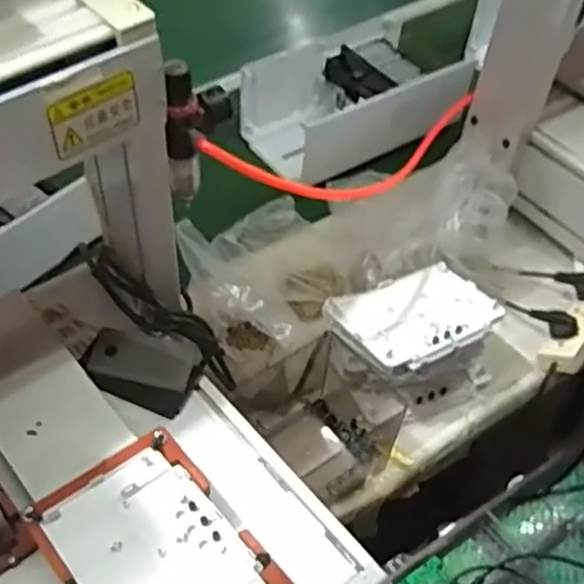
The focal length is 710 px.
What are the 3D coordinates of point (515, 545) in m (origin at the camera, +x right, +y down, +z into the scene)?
(0.324, 0.371, 1.018)

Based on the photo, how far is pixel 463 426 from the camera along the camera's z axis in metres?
0.938

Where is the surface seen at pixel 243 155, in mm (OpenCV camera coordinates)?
(-91, -236, 1325)

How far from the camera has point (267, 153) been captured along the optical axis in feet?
4.370

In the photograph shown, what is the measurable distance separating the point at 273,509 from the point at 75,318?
0.350m

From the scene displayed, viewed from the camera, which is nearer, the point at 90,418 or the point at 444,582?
the point at 90,418

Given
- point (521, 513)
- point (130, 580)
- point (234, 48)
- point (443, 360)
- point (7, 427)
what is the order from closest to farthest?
1. point (130, 580)
2. point (7, 427)
3. point (443, 360)
4. point (521, 513)
5. point (234, 48)

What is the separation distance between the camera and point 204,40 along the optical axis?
6.334 ft

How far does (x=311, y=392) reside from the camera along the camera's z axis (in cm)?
94.3

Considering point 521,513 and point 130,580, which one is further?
point 521,513

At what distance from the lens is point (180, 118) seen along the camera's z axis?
0.689 m

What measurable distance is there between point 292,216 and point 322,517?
1.735 feet

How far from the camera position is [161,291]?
2.609 feet

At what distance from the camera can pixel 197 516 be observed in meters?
0.610

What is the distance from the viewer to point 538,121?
1142 mm

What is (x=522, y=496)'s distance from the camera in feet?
3.468

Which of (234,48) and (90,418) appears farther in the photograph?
(234,48)

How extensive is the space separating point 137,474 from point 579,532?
0.726 m

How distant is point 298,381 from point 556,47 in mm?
532

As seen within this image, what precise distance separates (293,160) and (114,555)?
2.850 ft

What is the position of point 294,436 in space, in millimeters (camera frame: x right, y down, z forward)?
(3, 187, 895)

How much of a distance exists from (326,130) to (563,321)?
0.474 meters

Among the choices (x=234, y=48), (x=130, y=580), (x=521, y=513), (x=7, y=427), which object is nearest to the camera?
(x=130, y=580)
